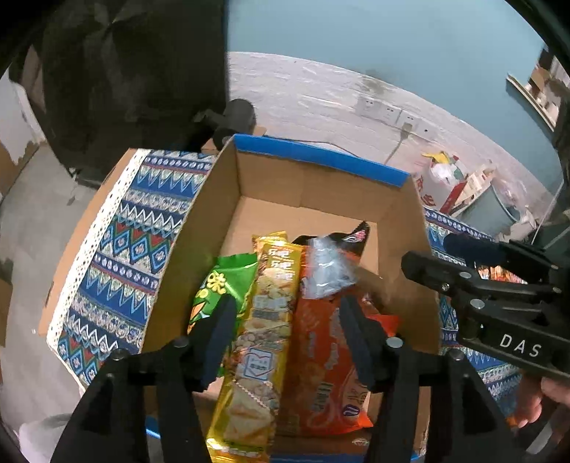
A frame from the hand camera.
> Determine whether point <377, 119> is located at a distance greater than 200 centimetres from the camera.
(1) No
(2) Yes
(1) No
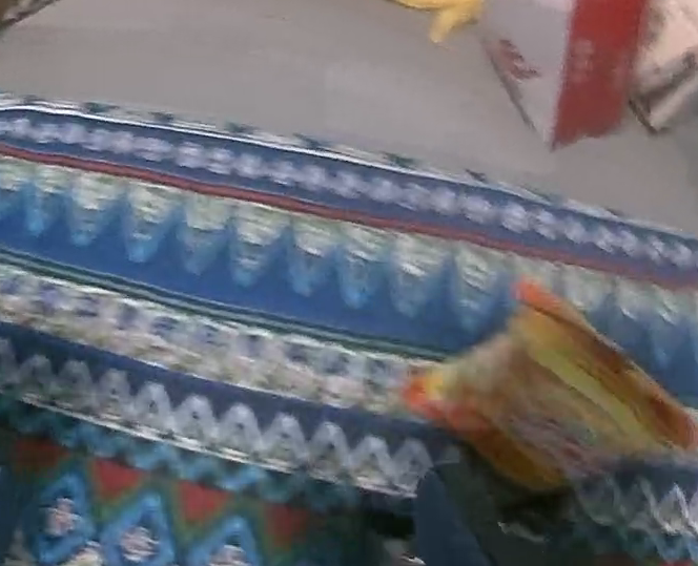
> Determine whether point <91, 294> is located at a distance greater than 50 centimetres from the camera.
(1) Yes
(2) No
(2) No
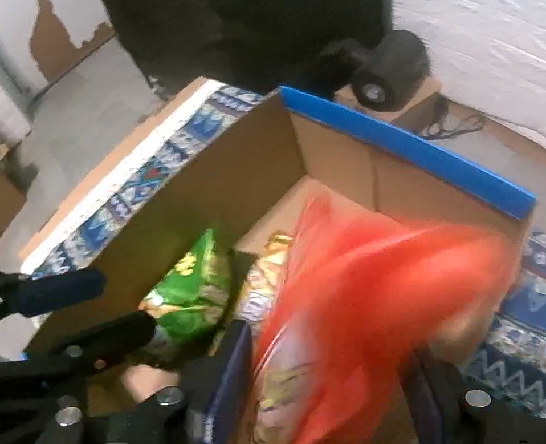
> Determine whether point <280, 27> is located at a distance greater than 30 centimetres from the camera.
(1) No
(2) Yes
(2) Yes
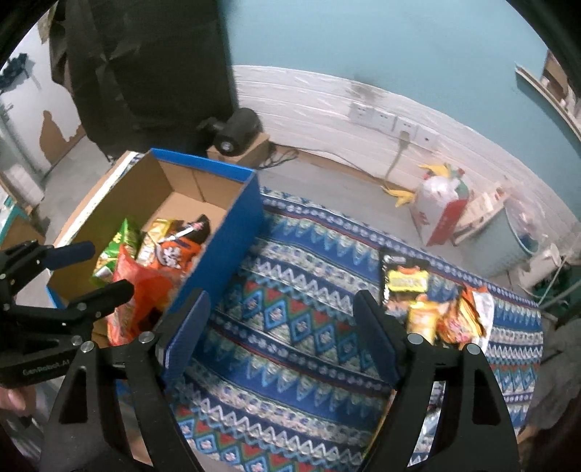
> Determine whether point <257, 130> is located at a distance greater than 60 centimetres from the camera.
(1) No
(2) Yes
(2) Yes
